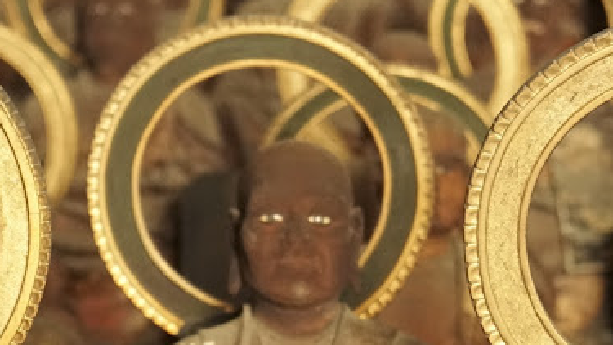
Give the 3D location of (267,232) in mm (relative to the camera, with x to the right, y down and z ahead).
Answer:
(-109, 168, 8310)

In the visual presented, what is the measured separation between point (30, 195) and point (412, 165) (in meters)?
1.48

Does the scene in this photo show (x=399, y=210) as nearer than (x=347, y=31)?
Yes

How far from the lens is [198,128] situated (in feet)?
33.4

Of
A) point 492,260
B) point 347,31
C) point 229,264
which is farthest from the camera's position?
point 347,31

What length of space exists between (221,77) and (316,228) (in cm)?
237

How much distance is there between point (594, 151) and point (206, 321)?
84.2 inches

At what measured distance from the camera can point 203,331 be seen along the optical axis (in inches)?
325

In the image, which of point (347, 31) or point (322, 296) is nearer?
point (322, 296)

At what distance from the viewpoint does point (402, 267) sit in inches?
334

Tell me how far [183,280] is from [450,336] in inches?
47.9

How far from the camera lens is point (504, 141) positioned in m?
7.31

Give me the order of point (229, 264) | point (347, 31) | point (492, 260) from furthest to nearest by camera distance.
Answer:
point (347, 31) → point (229, 264) → point (492, 260)

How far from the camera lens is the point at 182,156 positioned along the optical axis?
1007 centimetres

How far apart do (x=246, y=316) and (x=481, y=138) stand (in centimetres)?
133

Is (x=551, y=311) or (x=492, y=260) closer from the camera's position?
(x=492, y=260)

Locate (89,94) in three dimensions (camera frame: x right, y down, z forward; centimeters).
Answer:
(-74, -27, 1022)

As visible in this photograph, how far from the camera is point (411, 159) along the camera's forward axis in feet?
27.8

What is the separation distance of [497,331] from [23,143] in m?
1.26

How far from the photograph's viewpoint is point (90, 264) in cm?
985

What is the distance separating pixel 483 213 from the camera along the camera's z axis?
730 centimetres

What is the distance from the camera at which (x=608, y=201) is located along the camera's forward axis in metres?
9.96

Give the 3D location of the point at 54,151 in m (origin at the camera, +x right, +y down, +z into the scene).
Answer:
(-0.80, -0.07, 9.54)
